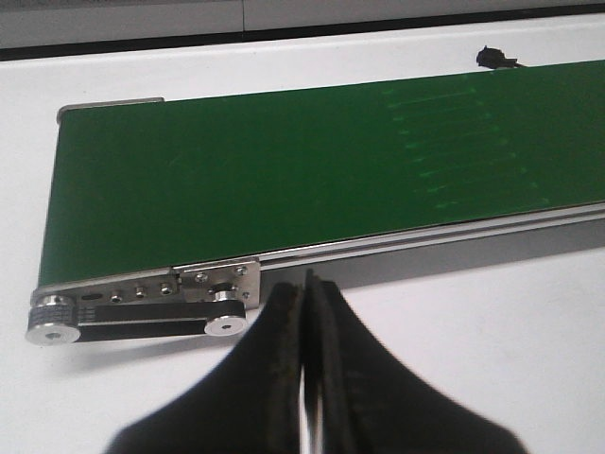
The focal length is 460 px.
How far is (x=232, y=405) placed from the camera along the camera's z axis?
0.067m

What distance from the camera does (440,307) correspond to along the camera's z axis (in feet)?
1.144

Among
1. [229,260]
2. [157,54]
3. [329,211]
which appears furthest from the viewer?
[157,54]

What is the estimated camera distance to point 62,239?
0.948 ft

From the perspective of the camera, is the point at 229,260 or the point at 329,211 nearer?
the point at 229,260

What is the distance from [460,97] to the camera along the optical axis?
0.387 m

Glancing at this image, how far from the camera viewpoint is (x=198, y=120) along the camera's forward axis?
1.173 ft

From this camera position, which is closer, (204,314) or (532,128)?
(204,314)

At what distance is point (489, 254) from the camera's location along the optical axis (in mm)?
372

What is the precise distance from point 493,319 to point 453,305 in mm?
30

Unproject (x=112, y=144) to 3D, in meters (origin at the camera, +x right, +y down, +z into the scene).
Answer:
(-0.138, -0.045, 0.339)

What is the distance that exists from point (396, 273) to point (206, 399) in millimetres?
306

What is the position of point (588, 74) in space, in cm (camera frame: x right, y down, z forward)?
(25.0, -11.6, 41.0)

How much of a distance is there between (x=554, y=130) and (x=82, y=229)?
351 mm

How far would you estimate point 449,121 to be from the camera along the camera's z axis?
370 mm

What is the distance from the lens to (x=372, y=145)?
0.352m

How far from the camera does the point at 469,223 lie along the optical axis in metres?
0.314

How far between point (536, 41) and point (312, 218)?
428 millimetres

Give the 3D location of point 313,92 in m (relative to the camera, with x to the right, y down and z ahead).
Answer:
(0.008, -0.094, 0.385)

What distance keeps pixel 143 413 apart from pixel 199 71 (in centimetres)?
34.3

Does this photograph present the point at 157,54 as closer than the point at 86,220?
No

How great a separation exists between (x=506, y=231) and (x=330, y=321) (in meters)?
0.268

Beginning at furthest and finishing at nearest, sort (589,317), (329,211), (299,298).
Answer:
1. (589,317)
2. (329,211)
3. (299,298)
